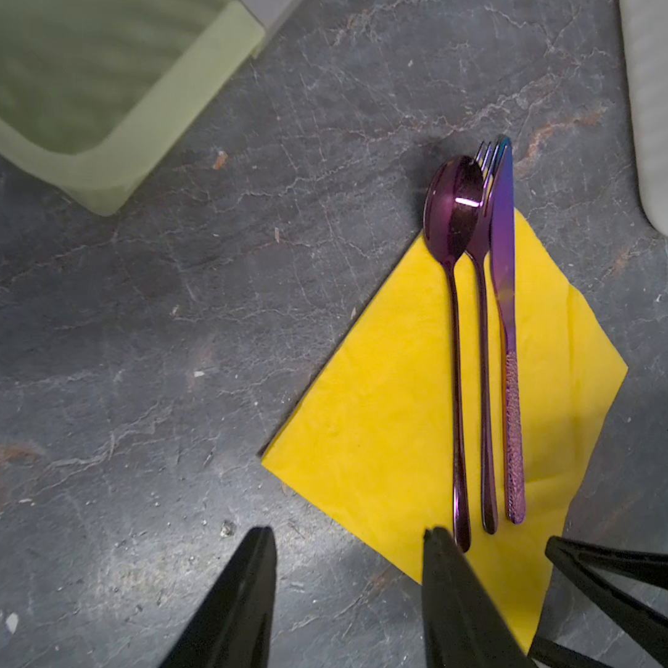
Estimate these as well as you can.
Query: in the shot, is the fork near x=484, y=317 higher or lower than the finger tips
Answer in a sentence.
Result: The fork near x=484, y=317 is higher in the shot.
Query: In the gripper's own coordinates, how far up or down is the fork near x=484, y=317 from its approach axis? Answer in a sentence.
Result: For the arm to point straight at the fork near x=484, y=317, its up/down shift in the tool frame is 0.024 m down.
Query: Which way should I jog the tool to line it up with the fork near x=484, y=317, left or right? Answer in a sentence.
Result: In this image, the fork near x=484, y=317 sits on the gripper's right.
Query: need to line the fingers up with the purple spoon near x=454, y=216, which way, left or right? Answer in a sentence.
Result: To bring the tool in line with the purple spoon near x=454, y=216, nudge it right.
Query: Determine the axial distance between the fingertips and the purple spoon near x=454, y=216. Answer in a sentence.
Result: In the pointing direction, the distance still to close between the jaws and the purple spoon near x=454, y=216 is 0.159 m.
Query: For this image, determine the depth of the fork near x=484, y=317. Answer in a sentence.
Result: The z-distance from the camera to the fork near x=484, y=317 is 0.248 m.
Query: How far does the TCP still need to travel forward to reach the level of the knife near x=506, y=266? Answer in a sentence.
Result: The approach depth from the fingertips to the knife near x=506, y=266 is about 0.180 m.
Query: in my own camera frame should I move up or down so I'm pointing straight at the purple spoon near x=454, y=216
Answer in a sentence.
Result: Going by the hand-eye camera, the hand must shift toward the purple spoon near x=454, y=216 up.
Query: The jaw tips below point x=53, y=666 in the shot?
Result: No.
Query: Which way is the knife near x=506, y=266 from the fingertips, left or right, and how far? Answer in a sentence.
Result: Lining my fingers up with the knife near x=506, y=266 takes a sideways move of 0.102 m to the right.
